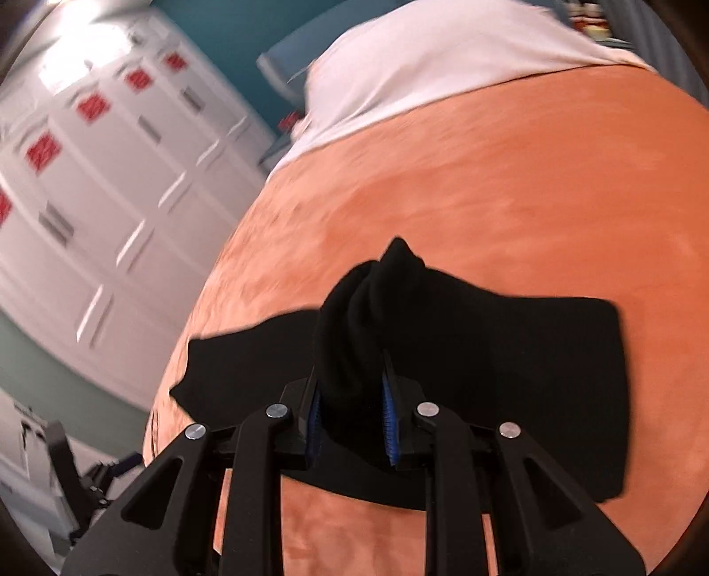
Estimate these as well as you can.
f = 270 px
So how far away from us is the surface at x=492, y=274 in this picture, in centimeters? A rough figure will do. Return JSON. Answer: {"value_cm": 29}
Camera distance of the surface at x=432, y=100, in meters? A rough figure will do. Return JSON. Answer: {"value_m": 0.70}
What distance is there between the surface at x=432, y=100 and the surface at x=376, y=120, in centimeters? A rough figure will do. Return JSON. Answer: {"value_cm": 21}
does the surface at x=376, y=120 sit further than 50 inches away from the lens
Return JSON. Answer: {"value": false}
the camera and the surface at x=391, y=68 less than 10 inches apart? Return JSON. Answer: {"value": false}
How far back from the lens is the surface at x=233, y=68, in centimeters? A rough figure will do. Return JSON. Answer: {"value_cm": 141}
